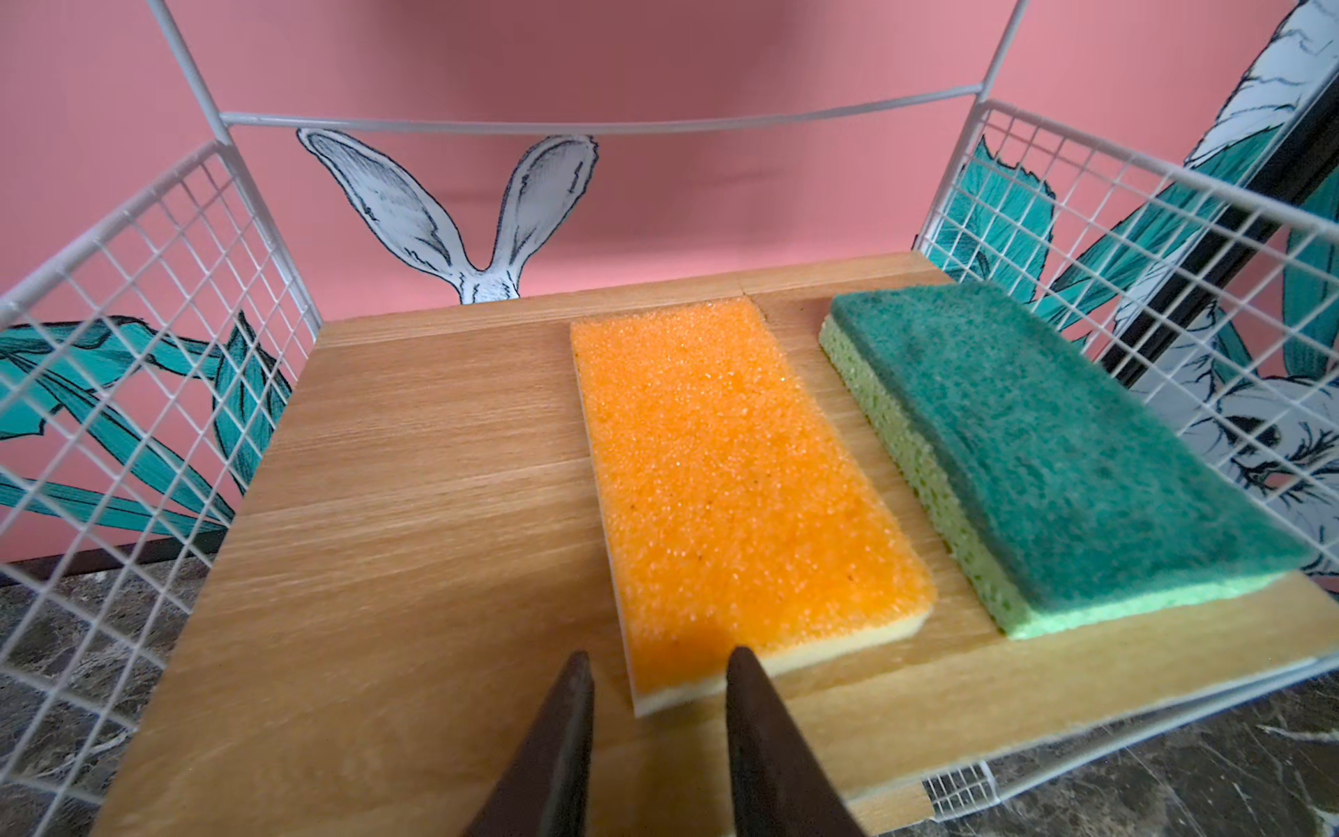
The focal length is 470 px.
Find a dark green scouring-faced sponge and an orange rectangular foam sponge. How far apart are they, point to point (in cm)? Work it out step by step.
Dark green scouring-faced sponge: at (1085, 521), depth ≈ 11.4 cm
Orange rectangular foam sponge: at (760, 547), depth ≈ 11.1 cm
Offset across the image ≈ 8.0 cm
Depth offset = 11.4 − 11.1 = 0.3 cm
Distance = √(offset across the image² + depth offset²) = √(8.0² + 0.3²) = 8.0 cm
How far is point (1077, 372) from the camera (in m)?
0.150
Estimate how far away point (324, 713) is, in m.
0.105
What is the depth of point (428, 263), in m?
0.325
